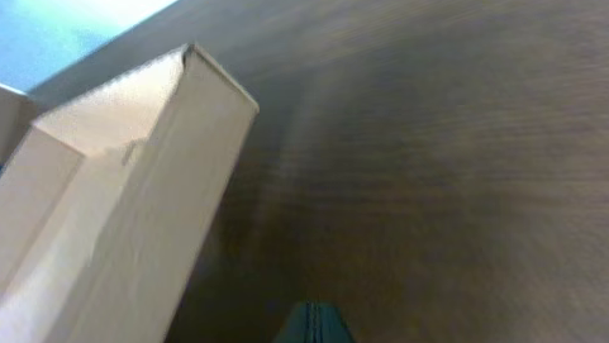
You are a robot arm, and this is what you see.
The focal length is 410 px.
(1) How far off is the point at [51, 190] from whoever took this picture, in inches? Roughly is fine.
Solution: about 12 in
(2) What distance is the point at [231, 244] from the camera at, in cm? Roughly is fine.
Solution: about 28 cm
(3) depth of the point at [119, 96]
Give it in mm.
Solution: about 219 mm
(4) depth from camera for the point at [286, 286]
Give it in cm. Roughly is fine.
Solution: about 24 cm
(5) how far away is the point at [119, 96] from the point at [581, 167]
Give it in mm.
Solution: about 217 mm
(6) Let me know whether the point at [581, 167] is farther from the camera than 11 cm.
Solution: yes
